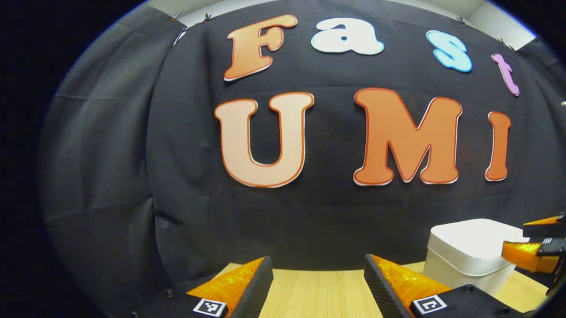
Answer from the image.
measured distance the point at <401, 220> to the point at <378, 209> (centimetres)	10.1
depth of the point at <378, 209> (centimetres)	48.5
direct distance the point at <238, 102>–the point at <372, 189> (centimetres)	49.3
